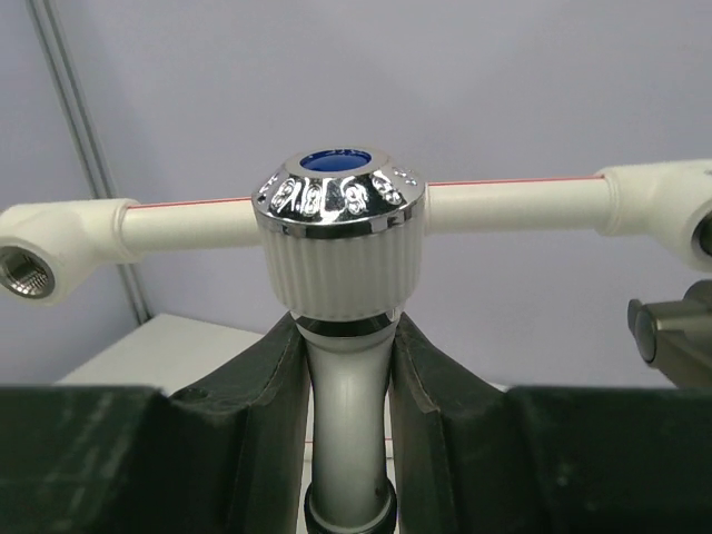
Question: At which pixel can you see a white faucet, and how far away, in mm? Answer in JSON.
Answer: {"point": [348, 401], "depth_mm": 108}

Question: Quick check: how far is pixel (160, 151) from pixel (70, 175)? Measure in mm. Answer in JSON.
Answer: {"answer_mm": 188}

Question: From where the camera is, is pixel (686, 70) the more distant one compared to pixel (534, 313)? Answer in JSON.
Answer: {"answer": false}

Question: Camera distance of the blue-and-silver knob? Measure in mm. Answer in JSON.
Answer: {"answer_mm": 82}

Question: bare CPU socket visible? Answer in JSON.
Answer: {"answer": false}

